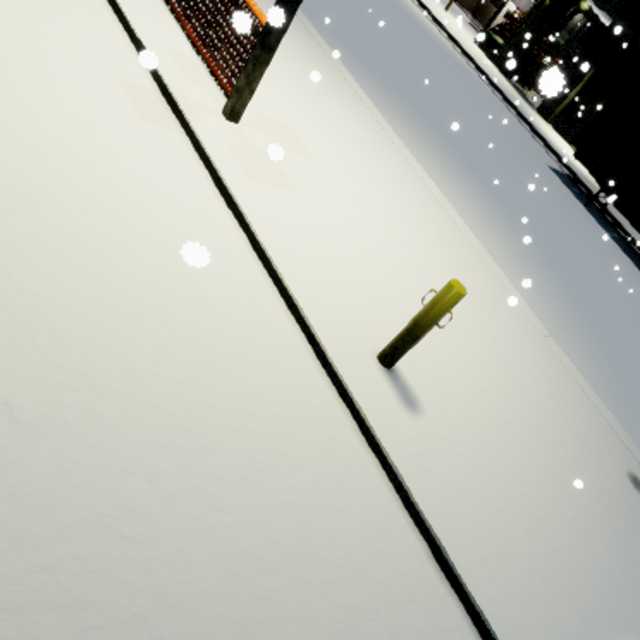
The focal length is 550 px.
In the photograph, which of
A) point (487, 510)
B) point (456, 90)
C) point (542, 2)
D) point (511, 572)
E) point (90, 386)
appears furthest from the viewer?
point (542, 2)

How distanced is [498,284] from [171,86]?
5608mm

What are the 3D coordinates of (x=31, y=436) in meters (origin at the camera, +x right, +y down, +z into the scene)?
(-1.69, 0.71, 3.41)

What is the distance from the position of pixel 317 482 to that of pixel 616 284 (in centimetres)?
1465

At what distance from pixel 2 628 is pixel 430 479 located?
11.0ft

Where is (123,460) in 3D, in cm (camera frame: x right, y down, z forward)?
(-124, 91, 359)

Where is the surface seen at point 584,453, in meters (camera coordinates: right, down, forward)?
(3.54, 1.79, 6.89)

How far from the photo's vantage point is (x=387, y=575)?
4027mm

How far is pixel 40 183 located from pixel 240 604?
376cm

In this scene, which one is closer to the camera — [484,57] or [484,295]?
[484,295]

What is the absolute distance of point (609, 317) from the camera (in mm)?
12993

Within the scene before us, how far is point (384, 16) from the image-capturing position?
21334 mm

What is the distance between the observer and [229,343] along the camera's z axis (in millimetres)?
4876

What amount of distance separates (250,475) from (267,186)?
12.8 ft

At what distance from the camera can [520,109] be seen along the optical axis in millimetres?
25583

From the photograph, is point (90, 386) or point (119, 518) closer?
point (119, 518)

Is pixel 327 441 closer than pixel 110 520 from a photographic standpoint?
No

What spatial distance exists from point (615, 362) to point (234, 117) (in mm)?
8776

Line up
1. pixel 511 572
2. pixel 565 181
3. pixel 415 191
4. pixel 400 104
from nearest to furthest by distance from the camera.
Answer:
pixel 511 572, pixel 415 191, pixel 400 104, pixel 565 181

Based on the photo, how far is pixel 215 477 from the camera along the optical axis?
3.87m

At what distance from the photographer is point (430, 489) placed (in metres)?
4.75

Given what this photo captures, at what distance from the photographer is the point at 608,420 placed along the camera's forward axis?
799 centimetres

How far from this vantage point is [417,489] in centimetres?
464
